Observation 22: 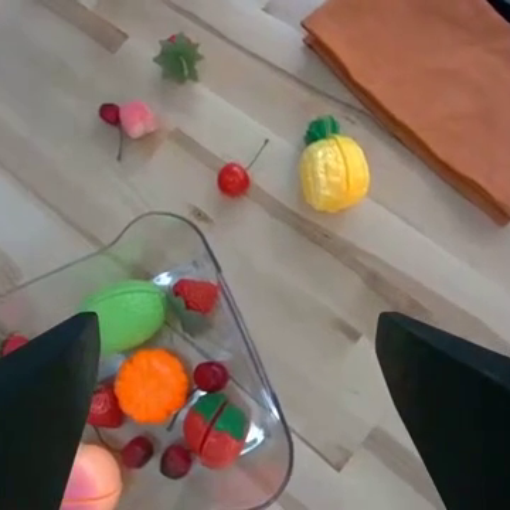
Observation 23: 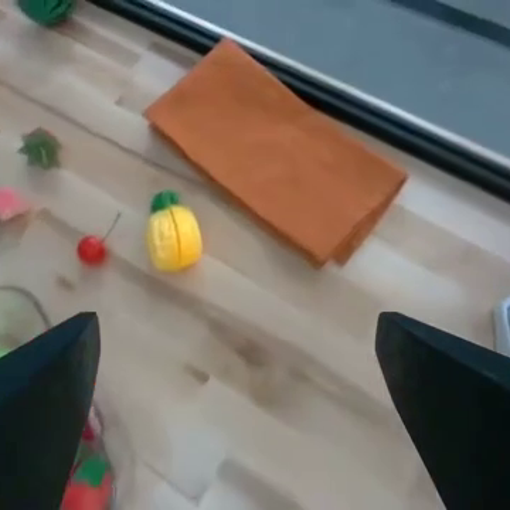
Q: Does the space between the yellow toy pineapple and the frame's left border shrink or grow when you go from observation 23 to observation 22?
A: grow
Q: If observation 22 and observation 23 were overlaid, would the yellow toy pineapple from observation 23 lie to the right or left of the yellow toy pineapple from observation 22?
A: left
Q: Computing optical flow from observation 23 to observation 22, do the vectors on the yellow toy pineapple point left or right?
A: right
